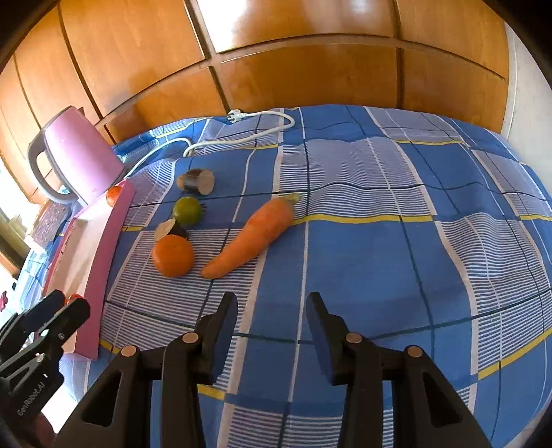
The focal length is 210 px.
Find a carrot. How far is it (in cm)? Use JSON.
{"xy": [273, 218], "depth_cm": 17.8}
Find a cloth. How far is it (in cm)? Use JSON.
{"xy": [420, 234], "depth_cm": 15.7}
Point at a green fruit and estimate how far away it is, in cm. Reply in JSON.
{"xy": [186, 210], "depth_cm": 21.1}
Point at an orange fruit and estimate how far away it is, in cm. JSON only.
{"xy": [171, 252], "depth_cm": 17.1}
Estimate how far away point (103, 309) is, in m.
0.174
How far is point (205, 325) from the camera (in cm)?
8.5
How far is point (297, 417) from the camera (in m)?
0.094
